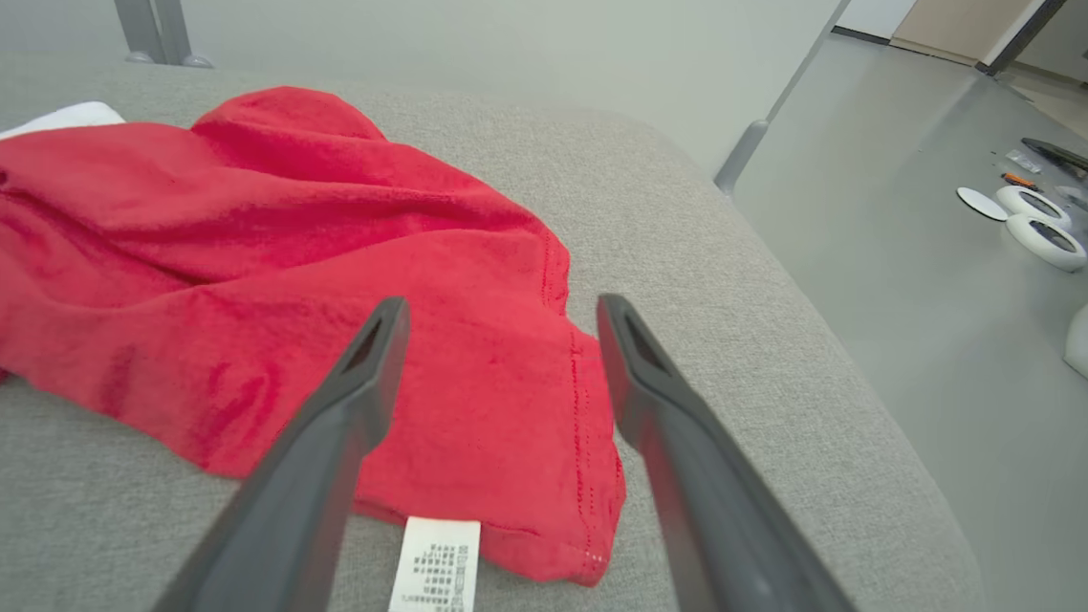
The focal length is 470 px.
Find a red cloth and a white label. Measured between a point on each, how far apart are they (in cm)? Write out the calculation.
Red cloth: at (254, 244), depth ≈ 21.0 cm
White label: at (436, 579), depth ≈ 14.4 cm
Difference across the image ≈ 13.8 cm
Depth difference = 21.0 - 14.4 = 6.6 cm
Straight-line distance = √(difference across the image² + depth difference²) = √(13.8² + 6.6²) = 15.3 cm
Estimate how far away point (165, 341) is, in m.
0.164
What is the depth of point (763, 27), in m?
0.748
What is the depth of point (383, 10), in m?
0.627
